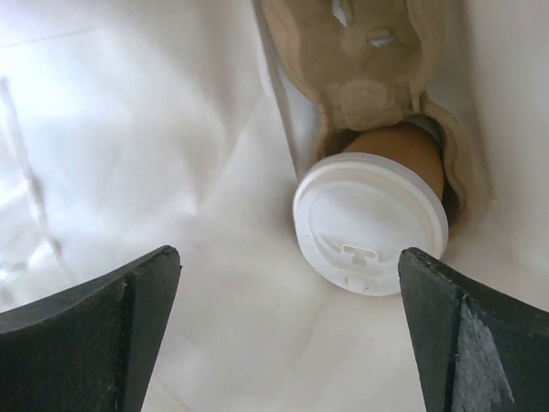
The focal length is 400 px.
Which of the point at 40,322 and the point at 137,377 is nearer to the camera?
the point at 40,322

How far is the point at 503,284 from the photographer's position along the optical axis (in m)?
0.234

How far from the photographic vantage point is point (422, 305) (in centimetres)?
11.8

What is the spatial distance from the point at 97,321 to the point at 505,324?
8.9cm

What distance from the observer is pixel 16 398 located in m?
0.069

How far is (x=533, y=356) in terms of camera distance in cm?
6.1

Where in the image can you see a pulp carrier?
(359, 40)

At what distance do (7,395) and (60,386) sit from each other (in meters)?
0.014

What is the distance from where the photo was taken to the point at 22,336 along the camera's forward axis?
7.1 cm

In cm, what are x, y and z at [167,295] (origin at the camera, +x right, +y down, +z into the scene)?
(-3.7, 3.2, 14.3)

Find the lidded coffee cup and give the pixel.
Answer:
(369, 222)

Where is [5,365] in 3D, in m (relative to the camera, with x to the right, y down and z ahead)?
(-0.043, 0.026, 0.067)

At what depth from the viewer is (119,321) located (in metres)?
0.106

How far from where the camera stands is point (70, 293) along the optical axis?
0.331 ft

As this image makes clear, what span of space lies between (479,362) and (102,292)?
0.088m

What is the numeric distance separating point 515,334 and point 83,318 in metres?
0.087

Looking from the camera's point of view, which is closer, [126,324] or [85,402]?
[85,402]

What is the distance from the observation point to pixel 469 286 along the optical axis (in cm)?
9.7
